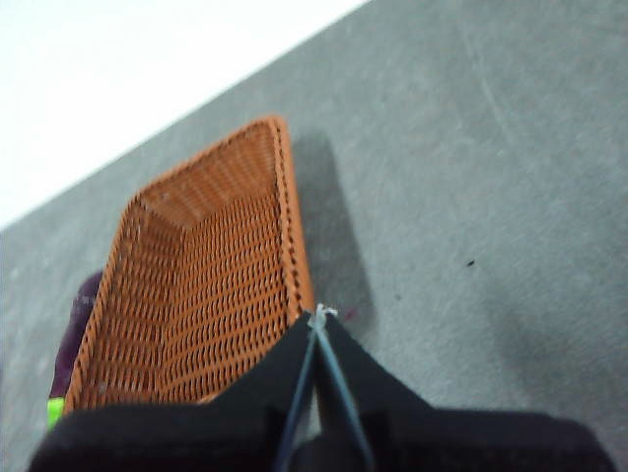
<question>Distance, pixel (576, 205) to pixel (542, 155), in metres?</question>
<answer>~0.053m</answer>
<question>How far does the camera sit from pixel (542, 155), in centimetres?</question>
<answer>~31.5cm</answer>
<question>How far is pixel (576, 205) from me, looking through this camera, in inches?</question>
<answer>~11.0in</answer>
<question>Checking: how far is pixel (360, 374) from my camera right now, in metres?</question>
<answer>~0.090m</answer>
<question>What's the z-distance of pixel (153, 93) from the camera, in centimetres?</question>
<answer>~69.2cm</answer>
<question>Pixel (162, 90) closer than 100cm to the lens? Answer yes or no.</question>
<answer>yes</answer>
